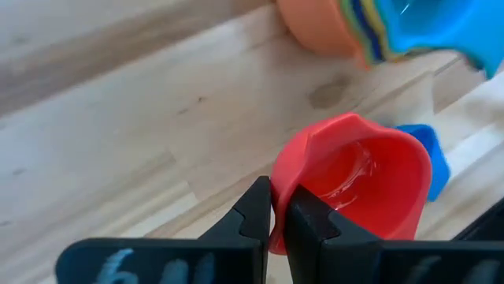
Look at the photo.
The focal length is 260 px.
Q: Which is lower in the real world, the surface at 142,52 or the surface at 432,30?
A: surface at 142,52
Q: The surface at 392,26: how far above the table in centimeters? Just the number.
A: 6.6
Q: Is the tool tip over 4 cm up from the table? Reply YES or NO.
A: YES.
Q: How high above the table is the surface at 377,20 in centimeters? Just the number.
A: 6.4
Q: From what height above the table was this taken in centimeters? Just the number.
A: 14.1
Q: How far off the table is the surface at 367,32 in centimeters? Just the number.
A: 6.0
